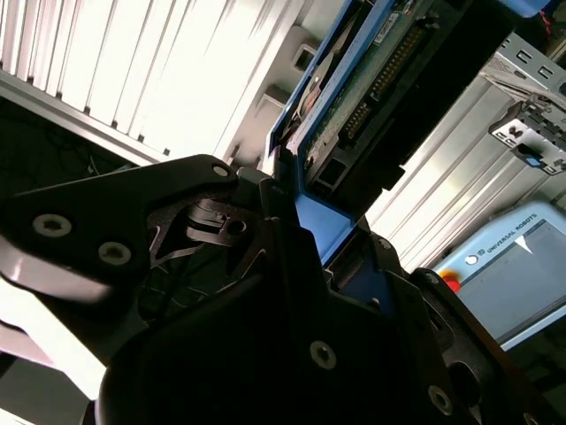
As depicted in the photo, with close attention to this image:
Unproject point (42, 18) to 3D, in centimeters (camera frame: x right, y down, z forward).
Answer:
(-29.3, -23.6, 42.4)

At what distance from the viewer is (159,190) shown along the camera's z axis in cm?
8.9

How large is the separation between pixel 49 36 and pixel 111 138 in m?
0.140

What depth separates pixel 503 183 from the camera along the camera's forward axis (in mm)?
494

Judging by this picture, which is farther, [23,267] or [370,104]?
[370,104]

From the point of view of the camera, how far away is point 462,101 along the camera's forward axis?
1.458 feet

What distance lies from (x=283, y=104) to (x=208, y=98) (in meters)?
0.112

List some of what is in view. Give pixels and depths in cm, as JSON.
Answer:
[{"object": "disk", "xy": [379, 70], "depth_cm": 11.7}]

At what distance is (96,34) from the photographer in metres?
0.429

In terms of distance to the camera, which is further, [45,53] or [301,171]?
[45,53]

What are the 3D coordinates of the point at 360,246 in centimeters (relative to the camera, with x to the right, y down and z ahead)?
(3.0, 1.4, 13.3)

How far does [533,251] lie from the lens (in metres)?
0.508

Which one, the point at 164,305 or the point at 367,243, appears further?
the point at 164,305

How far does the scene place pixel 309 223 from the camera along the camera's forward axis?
133mm

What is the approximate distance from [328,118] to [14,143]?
5.442 feet

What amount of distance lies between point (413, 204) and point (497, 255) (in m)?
0.145

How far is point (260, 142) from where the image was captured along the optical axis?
0.476 meters

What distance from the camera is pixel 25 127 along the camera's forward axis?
1.350 meters
